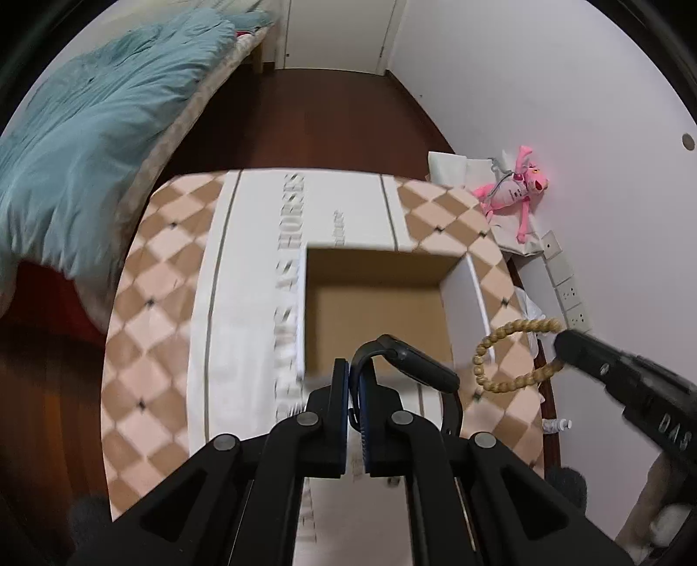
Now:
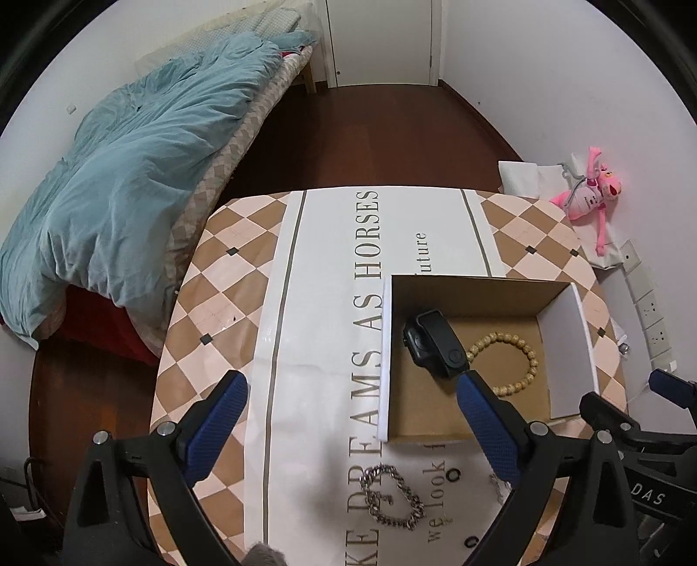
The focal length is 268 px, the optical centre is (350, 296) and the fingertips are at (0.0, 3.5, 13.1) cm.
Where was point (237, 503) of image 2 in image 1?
[183, 449]
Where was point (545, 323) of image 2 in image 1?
[445, 291]
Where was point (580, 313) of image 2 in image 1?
[474, 281]
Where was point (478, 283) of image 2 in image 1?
[382, 254]
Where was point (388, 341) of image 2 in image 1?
[302, 298]
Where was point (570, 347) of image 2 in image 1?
[466, 310]
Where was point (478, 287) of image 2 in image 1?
[382, 258]
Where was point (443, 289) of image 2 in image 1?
[352, 259]
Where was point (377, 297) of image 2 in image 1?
[296, 264]
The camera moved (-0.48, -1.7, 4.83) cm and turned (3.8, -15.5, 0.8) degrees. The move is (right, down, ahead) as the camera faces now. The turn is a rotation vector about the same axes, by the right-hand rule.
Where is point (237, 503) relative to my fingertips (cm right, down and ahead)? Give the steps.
Same point in image 1: (183, 449)
Lens distortion: too large to triangulate
Estimated depth ≈ 17.4 cm
Right of the camera ≈ -10.4 cm
Down from the camera ≈ 19.0 cm
Offset = (right, down, depth) - fingertips = (-10.4, 19.0, 17.4) - (0.0, 3.5, 13.1) = (-10.4, 15.5, 4.3) cm
If I closed now, would that point be between the fingertips? no
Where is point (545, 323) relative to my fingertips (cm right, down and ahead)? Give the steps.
Same point in image 1: (445, 291)
Lens distortion: too large to triangulate
Estimated depth ≈ 21.9 cm
Right of the camera ≈ 19.8 cm
Down from the camera ≈ 2.8 cm
Offset = (right, down, depth) - fingertips = (19.8, 2.8, 21.9) - (0.0, 3.5, 13.1) = (19.8, -0.7, 8.8) cm
If I closed now, would that point be between the fingertips? no
